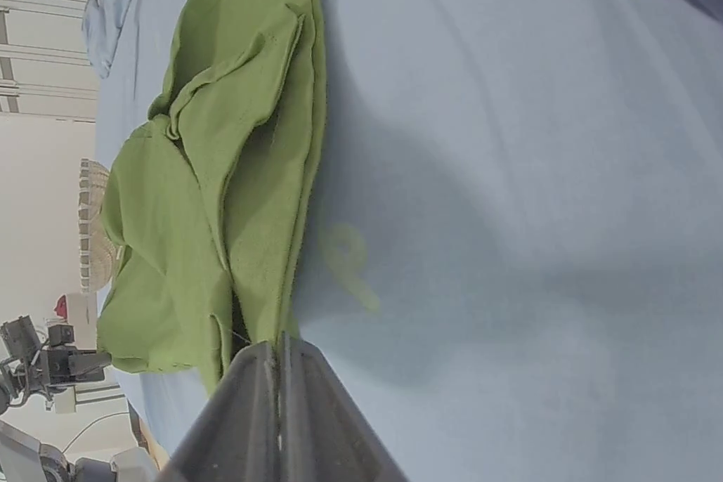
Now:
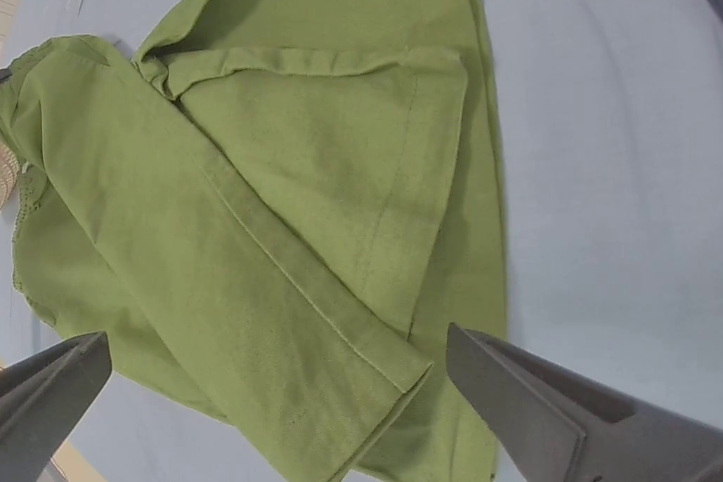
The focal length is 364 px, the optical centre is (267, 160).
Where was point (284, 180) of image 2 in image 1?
moved
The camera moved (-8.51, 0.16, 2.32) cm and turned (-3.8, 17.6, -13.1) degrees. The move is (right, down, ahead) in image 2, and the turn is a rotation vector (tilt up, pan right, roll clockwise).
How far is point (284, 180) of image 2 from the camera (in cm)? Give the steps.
In image 1: it moved, so can't triangulate
Estimated depth ≈ 16.3 cm
